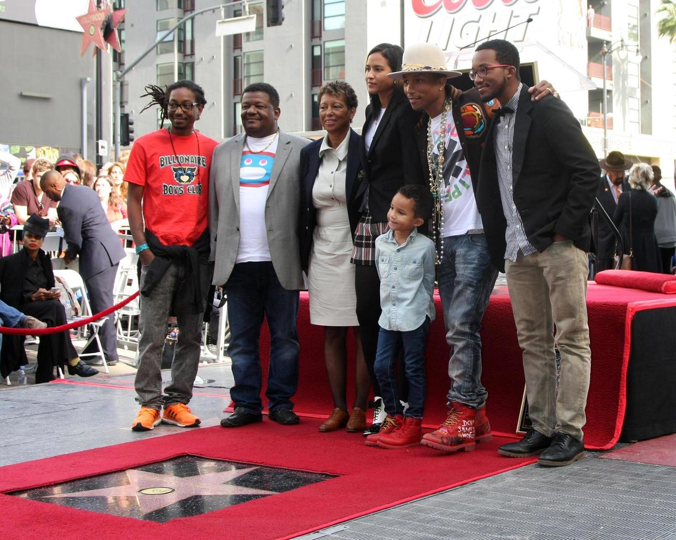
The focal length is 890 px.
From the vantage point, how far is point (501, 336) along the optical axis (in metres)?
4.90

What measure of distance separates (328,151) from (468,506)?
7.74ft

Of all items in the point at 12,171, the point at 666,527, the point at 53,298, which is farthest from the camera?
the point at 12,171

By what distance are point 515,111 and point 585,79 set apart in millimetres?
17845

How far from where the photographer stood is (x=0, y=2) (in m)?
18.7

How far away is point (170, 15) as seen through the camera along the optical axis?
4000cm

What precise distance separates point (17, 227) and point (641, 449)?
7325 millimetres

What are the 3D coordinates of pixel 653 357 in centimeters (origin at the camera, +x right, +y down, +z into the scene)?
(162, 45, 461)

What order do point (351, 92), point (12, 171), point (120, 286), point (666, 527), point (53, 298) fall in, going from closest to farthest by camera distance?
point (666, 527) < point (351, 92) < point (53, 298) < point (120, 286) < point (12, 171)

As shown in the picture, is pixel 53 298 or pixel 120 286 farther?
pixel 120 286

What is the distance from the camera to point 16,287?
7734 millimetres

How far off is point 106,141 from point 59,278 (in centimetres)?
1147

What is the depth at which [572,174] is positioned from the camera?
4105 millimetres

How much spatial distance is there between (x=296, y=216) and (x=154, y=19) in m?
37.8

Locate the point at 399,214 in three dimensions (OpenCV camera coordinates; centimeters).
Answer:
(32, -29, 463)

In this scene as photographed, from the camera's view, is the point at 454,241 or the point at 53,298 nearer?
the point at 454,241

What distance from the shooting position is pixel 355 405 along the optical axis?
16.8 feet

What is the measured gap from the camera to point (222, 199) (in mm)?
5262

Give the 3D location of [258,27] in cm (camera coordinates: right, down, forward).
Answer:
(-330, -1010, 3719)

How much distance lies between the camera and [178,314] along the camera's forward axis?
5.40 meters

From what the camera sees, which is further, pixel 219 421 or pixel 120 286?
pixel 120 286

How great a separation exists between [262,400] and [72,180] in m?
4.97

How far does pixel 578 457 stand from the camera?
4.19 metres
